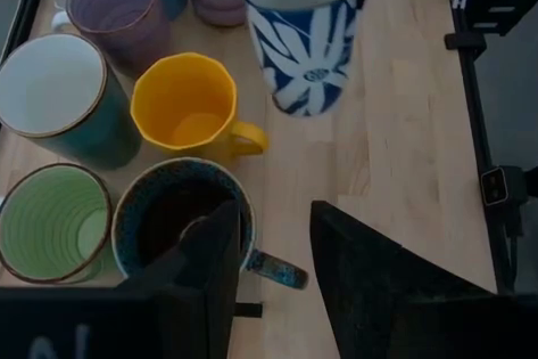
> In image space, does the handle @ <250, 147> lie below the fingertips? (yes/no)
No.
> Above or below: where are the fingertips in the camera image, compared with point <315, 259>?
The fingertips appear above point <315, 259> in the camera image.
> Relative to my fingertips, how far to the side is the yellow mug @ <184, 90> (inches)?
My estimate is 2.8 in to the left.
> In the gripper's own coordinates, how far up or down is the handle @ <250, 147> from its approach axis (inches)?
Move 1.8 in down.
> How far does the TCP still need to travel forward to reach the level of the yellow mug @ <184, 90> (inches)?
10.1 in along the approach axis.
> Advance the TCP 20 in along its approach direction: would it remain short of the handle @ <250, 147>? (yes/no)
No
